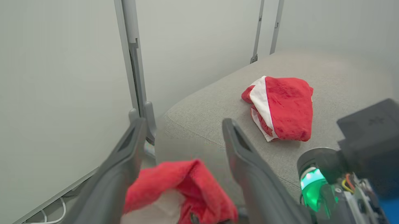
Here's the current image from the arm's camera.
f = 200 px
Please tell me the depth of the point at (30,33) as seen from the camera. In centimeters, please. Roughly 44.9 centimeters.
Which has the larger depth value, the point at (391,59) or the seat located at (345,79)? The point at (391,59).
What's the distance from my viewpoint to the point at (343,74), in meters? Roughly 0.758 meters.
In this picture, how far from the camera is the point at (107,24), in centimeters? Roughly 60.0 centimeters.
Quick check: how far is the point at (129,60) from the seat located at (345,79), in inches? Roughly 30.2 inches.
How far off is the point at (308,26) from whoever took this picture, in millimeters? Roughly 1322 millimeters.
